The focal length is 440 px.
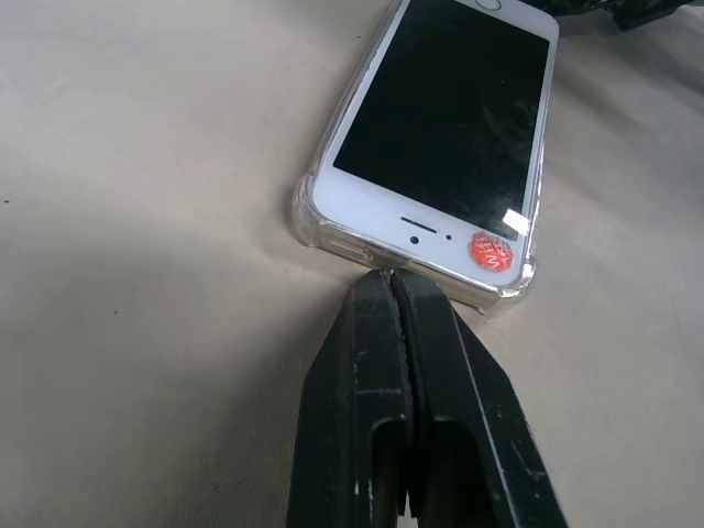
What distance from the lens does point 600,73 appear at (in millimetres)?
169

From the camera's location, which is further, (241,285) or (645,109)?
(645,109)

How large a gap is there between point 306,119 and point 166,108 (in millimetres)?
37

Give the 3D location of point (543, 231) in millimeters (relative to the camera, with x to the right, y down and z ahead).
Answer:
(56, -10, 125)

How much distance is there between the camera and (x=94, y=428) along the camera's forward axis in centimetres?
7.8

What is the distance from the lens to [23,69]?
4.19 inches

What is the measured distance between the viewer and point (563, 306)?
0.12 metres

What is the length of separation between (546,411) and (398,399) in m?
0.06

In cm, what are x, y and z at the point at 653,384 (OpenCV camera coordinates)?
(7.9, 3.1, 11.2)

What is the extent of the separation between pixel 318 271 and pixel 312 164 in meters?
0.03

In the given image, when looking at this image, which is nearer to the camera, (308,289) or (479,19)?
(308,289)

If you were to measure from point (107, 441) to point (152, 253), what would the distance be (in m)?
0.04

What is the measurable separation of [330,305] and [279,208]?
0.091ft

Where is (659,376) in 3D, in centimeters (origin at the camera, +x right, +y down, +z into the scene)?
(8.2, 3.0, 11.4)

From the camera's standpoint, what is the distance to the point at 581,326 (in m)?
0.12

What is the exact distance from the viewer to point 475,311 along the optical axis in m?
0.11

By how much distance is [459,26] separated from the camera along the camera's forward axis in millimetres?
140

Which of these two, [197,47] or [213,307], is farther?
[197,47]

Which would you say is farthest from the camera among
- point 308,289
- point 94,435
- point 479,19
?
point 479,19

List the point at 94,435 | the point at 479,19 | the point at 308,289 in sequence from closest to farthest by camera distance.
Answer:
the point at 94,435 → the point at 308,289 → the point at 479,19

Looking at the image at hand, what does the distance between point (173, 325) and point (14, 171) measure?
5.1cm

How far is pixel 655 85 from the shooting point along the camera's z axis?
0.578ft

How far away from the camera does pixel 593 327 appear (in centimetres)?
11.6
